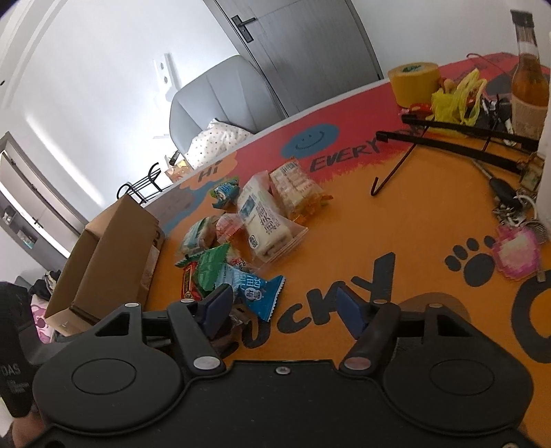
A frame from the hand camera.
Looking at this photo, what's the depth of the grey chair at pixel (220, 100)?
95.7 cm
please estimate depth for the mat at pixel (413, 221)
19.8 cm
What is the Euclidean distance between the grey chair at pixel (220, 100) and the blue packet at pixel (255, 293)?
98.1 cm
